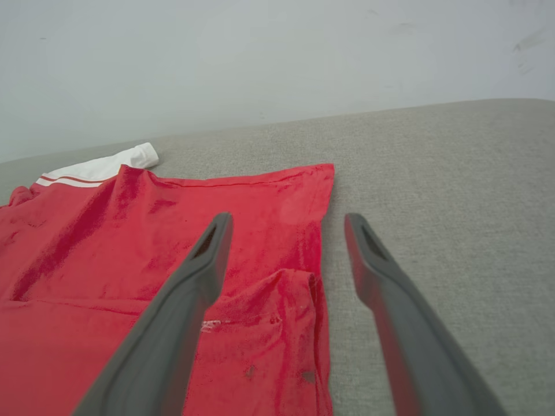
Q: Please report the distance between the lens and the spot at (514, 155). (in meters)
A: Seen from the camera, the spot at (514, 155) lies at a depth of 0.262 m.
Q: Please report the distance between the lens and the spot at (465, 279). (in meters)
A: Seen from the camera, the spot at (465, 279) lies at a depth of 0.183 m.
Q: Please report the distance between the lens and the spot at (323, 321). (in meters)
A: Seen from the camera, the spot at (323, 321) lies at a depth of 0.175 m.
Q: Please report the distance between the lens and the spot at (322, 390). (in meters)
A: Seen from the camera, the spot at (322, 390) lies at a depth of 0.150 m.
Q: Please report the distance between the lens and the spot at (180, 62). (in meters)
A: Seen from the camera, the spot at (180, 62) lies at a depth of 0.528 m.
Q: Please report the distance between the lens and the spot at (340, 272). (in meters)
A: Seen from the camera, the spot at (340, 272) lies at a depth of 0.201 m.
